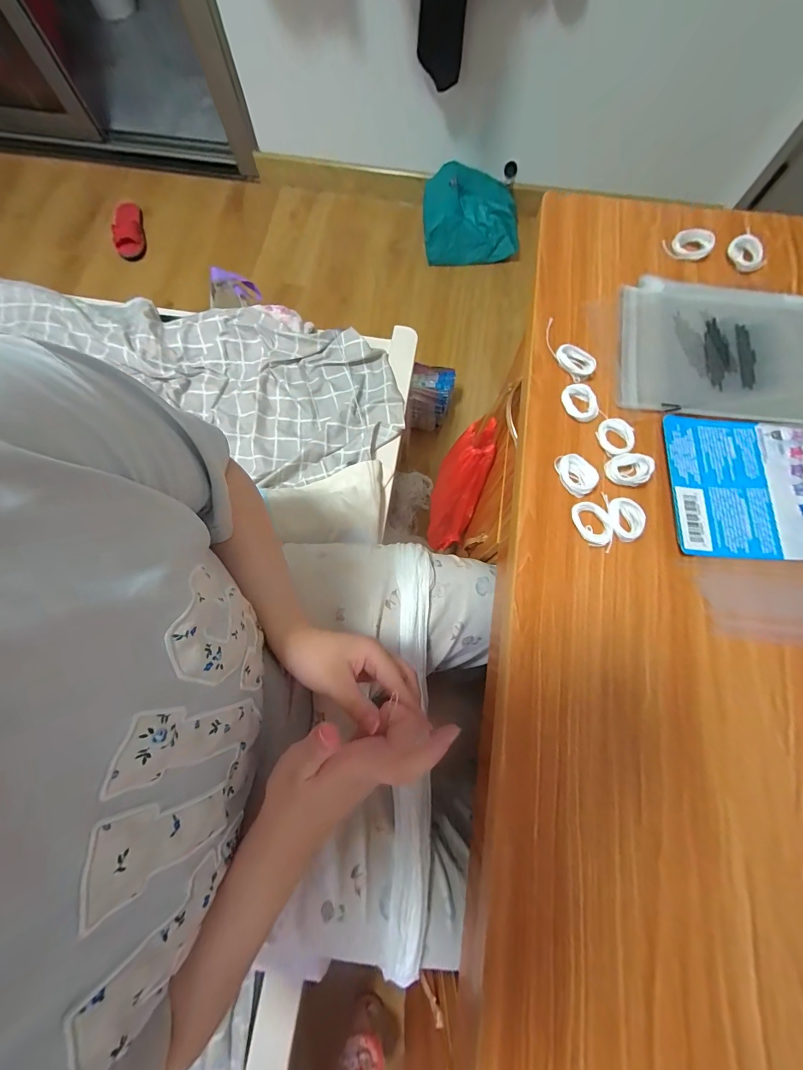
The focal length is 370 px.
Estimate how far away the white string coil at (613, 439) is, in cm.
30.2
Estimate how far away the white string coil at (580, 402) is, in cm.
31.3
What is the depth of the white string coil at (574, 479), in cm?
29.4
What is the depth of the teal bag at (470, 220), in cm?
125.7
